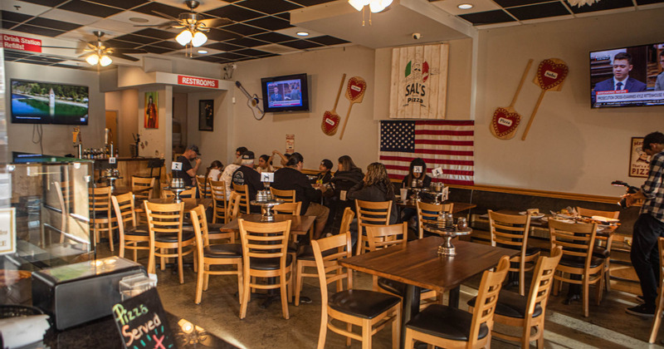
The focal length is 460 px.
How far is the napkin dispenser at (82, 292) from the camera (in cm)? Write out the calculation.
Endpoints: (32, 302), (147, 276)
Physical span ≈ 36.7 cm
Span in the image = √((147 − 32)² + (302 − 276)²) = 118 px
Distance = focal length × physical span / span in the image = 460 × 36.7 / 118 = 143.1 cm
